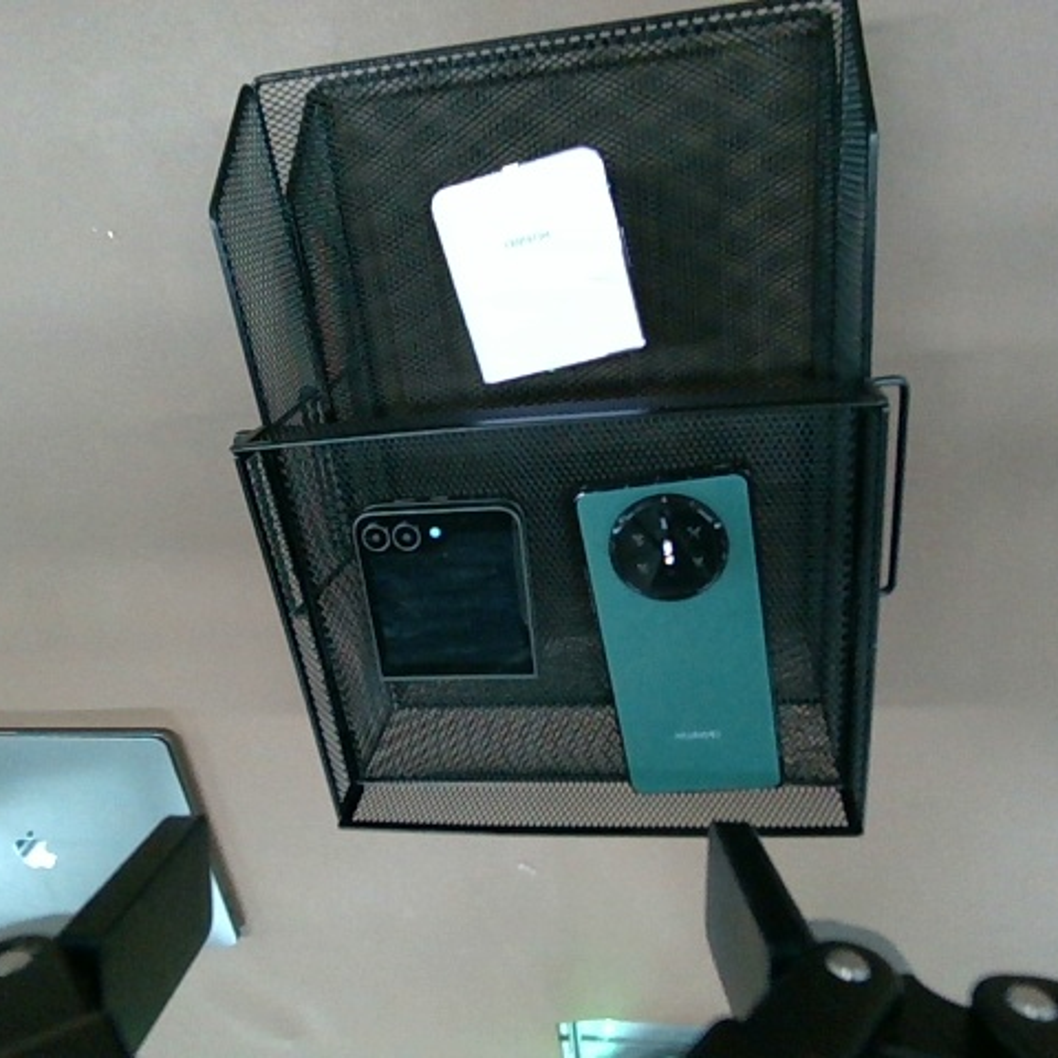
1. How wide do my fingers need to spread to hold the small black phone at <444, 594>?
Approx. 7 centimeters.
2. I'm about to grab the pale white phone at <536, 263>. How wide is it?
Approx. 7 centimeters.
3. distance the small black phone at <444, 594> and the closed silver laptop at <9, 827>
Approx. 52 centimeters.
4. Could you tell me whether the dark-green phone at <677, 633> would fit into a gap 3 centimeters wide?
No.
5. So which is further, the dark-green phone at <677, 633> or the closed silver laptop at <9, 827>?
The closed silver laptop.
